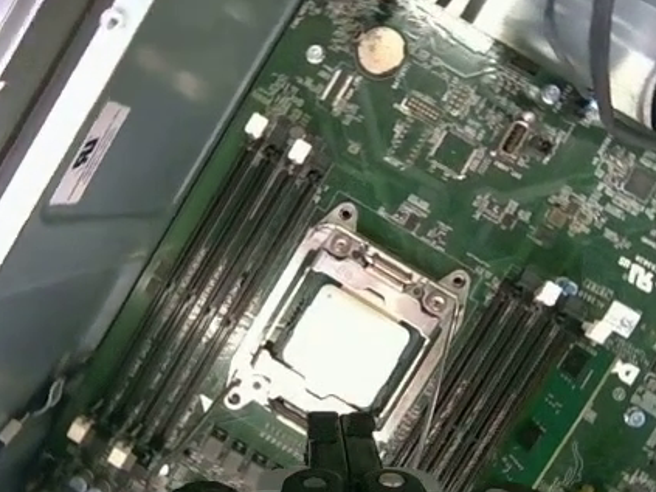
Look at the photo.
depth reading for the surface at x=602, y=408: 26.8 cm
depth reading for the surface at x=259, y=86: 26.1 cm
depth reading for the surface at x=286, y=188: 26.0 cm
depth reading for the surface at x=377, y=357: 26.0 cm
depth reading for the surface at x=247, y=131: 24.6 cm
